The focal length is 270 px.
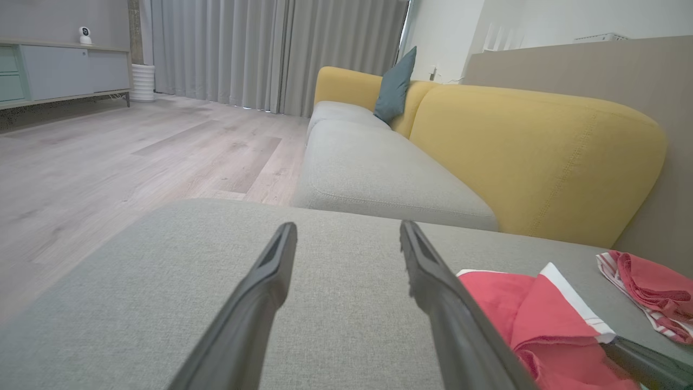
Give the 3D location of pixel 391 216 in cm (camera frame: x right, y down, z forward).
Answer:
(11.5, 2.4, 67.1)

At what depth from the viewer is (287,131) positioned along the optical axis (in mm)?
2683

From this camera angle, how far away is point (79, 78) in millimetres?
1793

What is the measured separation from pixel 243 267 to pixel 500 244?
43.1 centimetres

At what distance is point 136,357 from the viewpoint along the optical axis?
0.661 feet

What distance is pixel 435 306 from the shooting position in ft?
0.246

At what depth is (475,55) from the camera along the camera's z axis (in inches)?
64.49

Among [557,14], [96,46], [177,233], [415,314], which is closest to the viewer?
[415,314]

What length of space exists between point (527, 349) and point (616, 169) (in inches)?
26.58

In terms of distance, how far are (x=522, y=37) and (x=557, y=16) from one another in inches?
10.62

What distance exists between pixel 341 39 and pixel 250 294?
382.6 cm

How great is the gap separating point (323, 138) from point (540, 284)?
0.963m

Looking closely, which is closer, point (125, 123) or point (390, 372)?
point (390, 372)

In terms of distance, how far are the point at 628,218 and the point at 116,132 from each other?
260.0 centimetres

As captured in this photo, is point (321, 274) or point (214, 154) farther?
point (214, 154)

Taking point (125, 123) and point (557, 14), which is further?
point (125, 123)

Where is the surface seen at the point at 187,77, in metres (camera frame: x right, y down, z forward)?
(-2.009, -1.630, 3.274)

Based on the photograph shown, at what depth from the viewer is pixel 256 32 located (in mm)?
3128

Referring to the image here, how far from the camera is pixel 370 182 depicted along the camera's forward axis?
0.707m

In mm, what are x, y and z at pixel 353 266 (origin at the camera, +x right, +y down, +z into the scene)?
(10, 76, 339)

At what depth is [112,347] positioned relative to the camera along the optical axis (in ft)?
0.675

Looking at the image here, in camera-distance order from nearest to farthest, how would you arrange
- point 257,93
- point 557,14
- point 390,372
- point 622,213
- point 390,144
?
point 390,372
point 622,213
point 390,144
point 557,14
point 257,93

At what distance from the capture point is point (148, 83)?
2.651 meters
